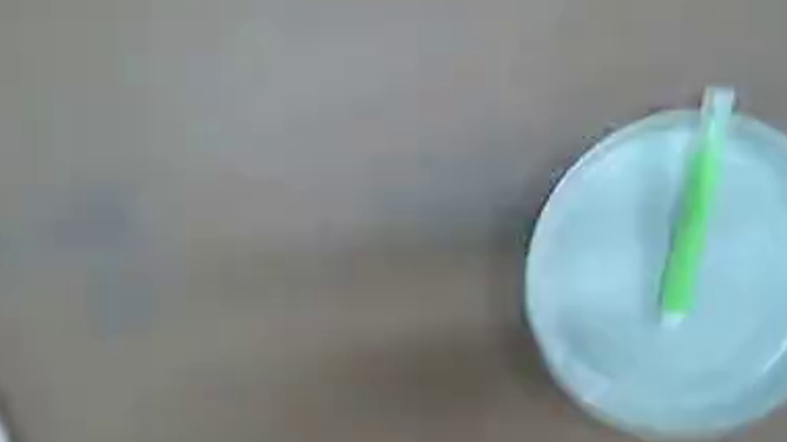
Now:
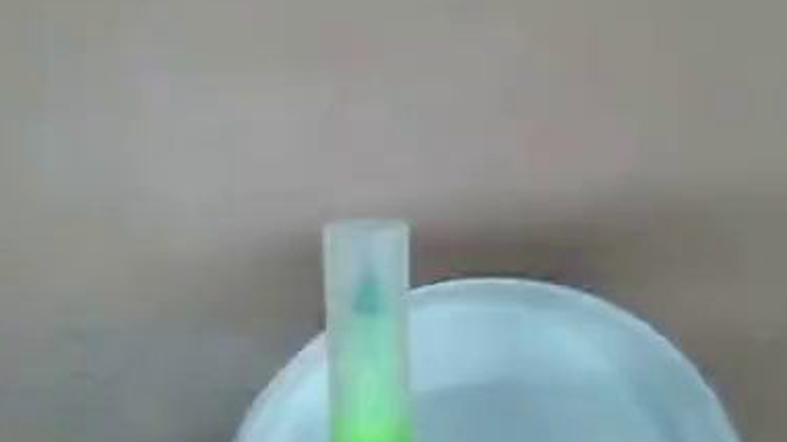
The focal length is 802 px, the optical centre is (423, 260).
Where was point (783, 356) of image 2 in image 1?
out of view
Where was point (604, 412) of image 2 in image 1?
[754, 199]
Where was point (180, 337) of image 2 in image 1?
[491, 157]
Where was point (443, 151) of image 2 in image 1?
[654, 38]
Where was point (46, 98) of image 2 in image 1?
[410, 8]
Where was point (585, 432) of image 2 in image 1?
[742, 213]
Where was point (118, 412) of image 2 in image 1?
[452, 205]
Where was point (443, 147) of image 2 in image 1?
[654, 36]
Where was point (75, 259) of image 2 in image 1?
[427, 109]
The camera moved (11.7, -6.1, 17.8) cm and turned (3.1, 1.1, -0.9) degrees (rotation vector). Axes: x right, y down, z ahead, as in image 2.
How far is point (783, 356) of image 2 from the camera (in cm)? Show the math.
Same point in image 1: out of view, so can't triangulate
Estimated depth ~ 29.1 cm
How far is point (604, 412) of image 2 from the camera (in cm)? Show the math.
Same point in image 1: (754, 199)
Lens distortion: small
Corrected for the turn = (754, 199) rotated by (-3.1, -1.1, 0.9) degrees = (736, 248)
Shift in y = 248 - 412 = -164 px
Pixels from centre = 248 - 260 = -12 px
Depth = (focal length * move down - pixels from centre * move ahead) / shift = (802 * (-6.1) - (-12) * 17.8) / (-164) = (-4892.2 - (-213.6)) / (-164) = -4678.6 / (-164) = 28.5 cm
